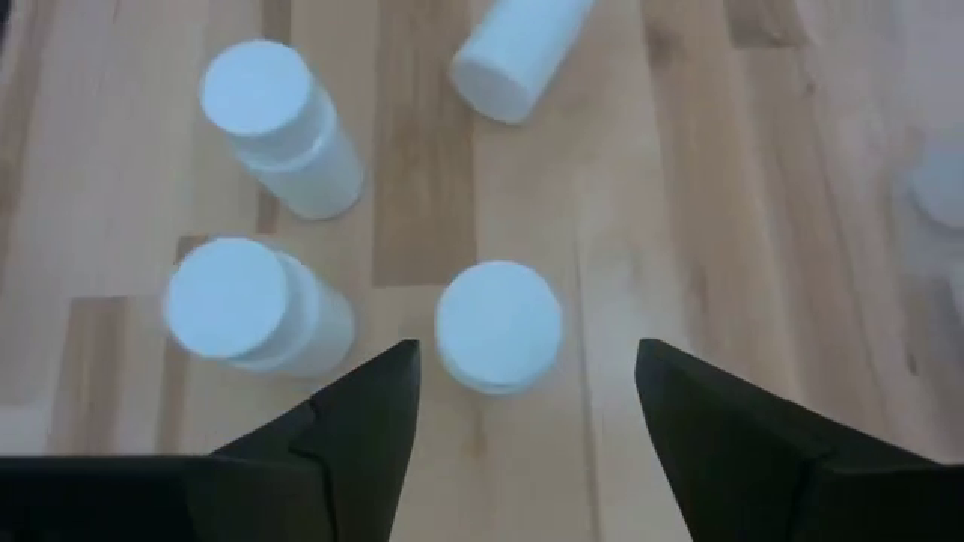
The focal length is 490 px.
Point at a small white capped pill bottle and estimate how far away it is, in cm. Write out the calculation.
Position in the image: (497, 322)
Edges: (436, 328), (564, 328)
Apparent size = 564 - 436 = 128 px
Actual size ≈ 3.6 cm
Distance from the camera = focal length × actual size / apparent size = 490 × 3.6 / 128 = 13.8 cm
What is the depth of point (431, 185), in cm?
22.4
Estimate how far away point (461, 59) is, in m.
0.201
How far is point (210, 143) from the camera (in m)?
0.229
